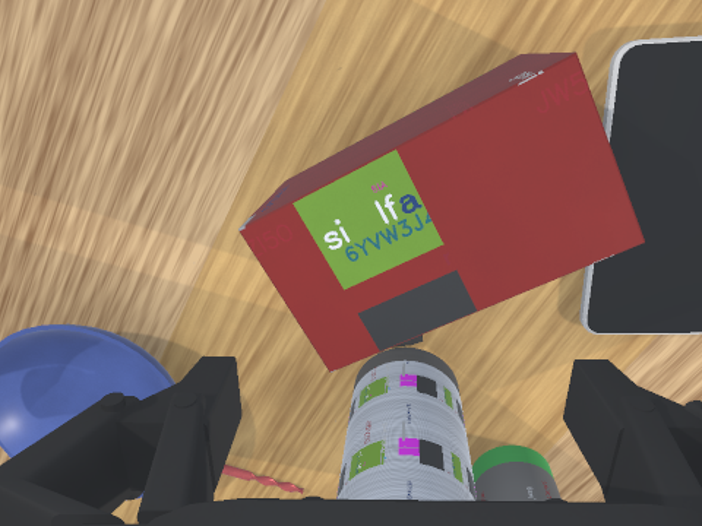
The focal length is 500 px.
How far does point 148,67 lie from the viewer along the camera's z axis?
0.267 meters

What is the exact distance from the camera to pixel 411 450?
0.232m

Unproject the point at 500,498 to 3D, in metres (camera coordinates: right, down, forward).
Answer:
(0.090, 0.142, 0.300)

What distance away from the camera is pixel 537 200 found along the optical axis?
0.184 m

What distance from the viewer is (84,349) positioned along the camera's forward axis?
33.5 cm

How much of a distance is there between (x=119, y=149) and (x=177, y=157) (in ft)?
0.111

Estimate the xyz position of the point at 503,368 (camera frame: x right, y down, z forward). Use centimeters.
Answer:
(9.6, 6.7, 31.4)

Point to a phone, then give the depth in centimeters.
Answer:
(683, 177), 25.2 centimeters

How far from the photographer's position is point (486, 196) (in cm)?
18.5

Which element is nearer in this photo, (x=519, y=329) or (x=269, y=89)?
(x=269, y=89)

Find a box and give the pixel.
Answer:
[446,211]

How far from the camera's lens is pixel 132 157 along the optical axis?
0.286 m

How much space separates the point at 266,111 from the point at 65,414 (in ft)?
0.843

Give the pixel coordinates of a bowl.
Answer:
(59, 379)

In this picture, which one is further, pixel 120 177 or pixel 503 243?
pixel 120 177

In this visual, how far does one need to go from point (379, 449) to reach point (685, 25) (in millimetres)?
246

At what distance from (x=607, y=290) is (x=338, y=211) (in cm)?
17.5

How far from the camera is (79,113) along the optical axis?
0.917 feet

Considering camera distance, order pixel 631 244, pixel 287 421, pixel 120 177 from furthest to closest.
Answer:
pixel 287 421 > pixel 120 177 > pixel 631 244

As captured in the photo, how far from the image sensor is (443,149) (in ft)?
0.593
